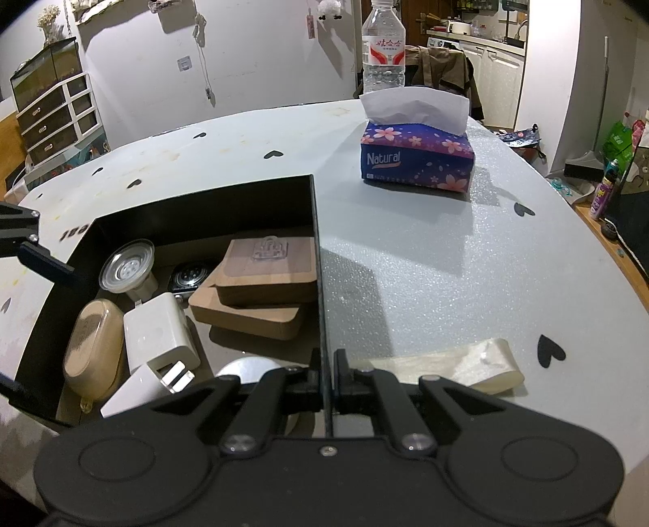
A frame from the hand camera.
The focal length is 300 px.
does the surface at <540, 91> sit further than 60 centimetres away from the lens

Yes

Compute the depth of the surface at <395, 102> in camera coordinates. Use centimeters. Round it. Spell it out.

Twenty-seven centimetres

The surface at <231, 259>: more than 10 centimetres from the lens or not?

Yes

